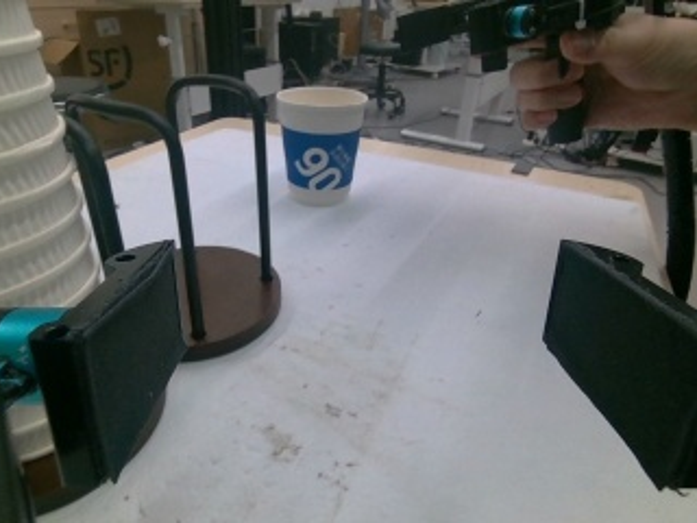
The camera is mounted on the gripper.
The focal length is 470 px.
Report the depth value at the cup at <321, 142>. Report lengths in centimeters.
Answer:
39.4
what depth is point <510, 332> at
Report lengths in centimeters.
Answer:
29.2
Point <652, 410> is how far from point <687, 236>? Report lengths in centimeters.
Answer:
34.4
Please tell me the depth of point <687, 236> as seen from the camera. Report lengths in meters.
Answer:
0.354
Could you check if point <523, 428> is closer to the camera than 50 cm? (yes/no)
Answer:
yes
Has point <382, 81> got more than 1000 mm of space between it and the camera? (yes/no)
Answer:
yes
